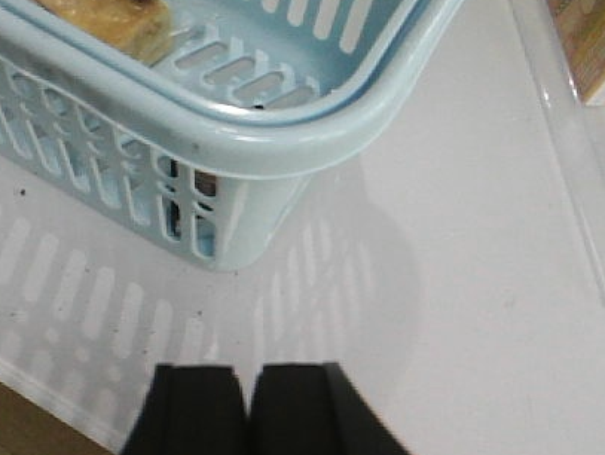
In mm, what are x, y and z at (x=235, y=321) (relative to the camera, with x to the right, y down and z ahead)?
(-37, 52, 401)

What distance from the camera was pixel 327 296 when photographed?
1.373 ft

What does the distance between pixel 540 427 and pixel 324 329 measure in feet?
0.40

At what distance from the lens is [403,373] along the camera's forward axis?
40.5 centimetres

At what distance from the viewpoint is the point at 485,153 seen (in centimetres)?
48.4

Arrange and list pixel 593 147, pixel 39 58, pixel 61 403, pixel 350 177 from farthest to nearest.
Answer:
1. pixel 593 147
2. pixel 350 177
3. pixel 61 403
4. pixel 39 58

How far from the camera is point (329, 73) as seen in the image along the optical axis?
0.48 metres

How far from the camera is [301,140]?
0.780 ft

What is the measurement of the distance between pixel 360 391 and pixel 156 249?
137 mm

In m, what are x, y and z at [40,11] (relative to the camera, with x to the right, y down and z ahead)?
(-0.090, -0.074, 0.245)

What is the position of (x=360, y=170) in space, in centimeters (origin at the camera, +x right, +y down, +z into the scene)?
(3.6, -3.6, 46.2)

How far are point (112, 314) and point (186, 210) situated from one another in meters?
0.09

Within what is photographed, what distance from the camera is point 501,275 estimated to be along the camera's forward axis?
1.457 ft

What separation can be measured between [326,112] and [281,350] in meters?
0.19

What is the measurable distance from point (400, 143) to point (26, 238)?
23.8 centimetres

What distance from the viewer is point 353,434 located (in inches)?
3.63

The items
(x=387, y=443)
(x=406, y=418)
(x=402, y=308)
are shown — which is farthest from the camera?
(x=402, y=308)

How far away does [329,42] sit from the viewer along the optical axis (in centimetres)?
46.5

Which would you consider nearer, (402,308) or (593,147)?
(402,308)

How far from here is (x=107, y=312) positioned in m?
0.39

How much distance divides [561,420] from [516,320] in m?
0.06

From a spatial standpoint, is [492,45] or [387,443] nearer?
[387,443]

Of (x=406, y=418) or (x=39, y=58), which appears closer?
(x=39, y=58)
